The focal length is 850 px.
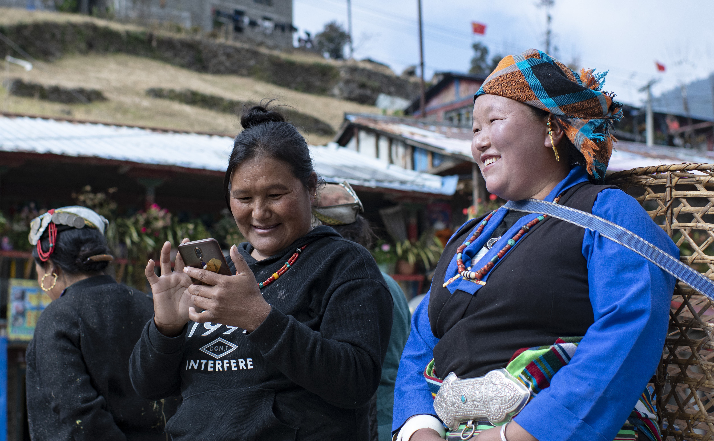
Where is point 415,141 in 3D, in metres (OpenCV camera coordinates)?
(0.85, -1.15, 12.34)

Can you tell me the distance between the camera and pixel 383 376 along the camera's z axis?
336 centimetres

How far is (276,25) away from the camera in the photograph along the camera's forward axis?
153 feet

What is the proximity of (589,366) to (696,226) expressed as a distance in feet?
1.49

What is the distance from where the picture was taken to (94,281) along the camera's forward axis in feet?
10.5

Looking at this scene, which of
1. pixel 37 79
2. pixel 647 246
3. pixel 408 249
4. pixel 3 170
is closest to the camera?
pixel 647 246

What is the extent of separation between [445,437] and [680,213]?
73cm

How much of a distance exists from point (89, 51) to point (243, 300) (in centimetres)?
3685

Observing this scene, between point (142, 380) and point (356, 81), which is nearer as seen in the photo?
point (142, 380)

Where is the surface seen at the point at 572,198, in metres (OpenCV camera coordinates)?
(0.48, -0.05, 1.90)

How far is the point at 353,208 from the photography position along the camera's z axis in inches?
142

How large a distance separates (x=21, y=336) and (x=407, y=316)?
6.09 metres

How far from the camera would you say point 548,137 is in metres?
1.97

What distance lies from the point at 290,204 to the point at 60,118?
35.7 ft

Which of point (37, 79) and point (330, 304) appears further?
point (37, 79)

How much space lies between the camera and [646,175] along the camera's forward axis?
2.03 m

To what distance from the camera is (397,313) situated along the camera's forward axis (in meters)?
3.59

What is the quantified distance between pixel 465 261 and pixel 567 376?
1.42 ft

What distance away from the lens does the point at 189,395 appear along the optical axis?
2.10 metres

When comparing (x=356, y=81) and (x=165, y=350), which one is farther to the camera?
(x=356, y=81)

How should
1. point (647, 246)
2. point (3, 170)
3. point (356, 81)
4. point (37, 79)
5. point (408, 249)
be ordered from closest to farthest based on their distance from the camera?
point (647, 246) < point (3, 170) < point (408, 249) < point (37, 79) < point (356, 81)

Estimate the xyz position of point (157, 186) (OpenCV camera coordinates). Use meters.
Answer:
(-2.38, -0.40, 10.06)

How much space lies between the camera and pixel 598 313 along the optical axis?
1.72 meters
